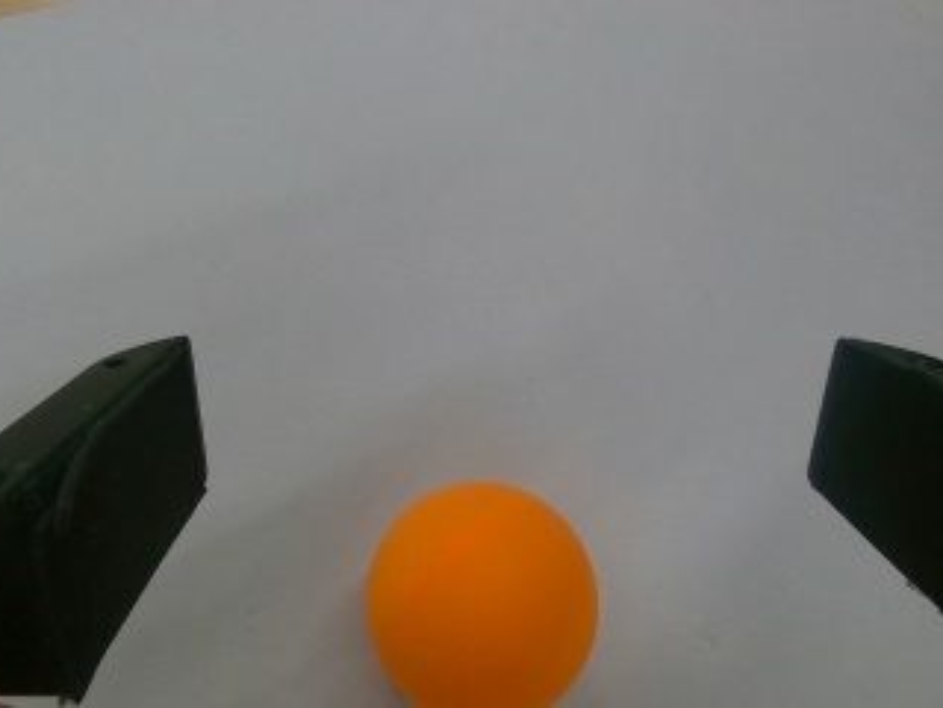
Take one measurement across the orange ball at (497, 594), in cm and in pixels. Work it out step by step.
Physical size ≈ 4.0 cm
Opposite edges: (366, 594), (599, 594)
Size in pixels = 599 − 366 = 233 px
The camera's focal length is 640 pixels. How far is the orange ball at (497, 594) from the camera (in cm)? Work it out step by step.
Distance = focal length × physical size / size in pixels = 640 × 4.0 / 233 = 11.0 cm
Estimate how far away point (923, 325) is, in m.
0.182
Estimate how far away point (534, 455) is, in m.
0.150
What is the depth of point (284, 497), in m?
0.139
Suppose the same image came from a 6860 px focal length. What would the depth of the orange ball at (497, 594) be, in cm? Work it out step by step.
Distance = focal length × physical size / size in pixels = 6860 × 4.0 / 233 = 117.8 cm
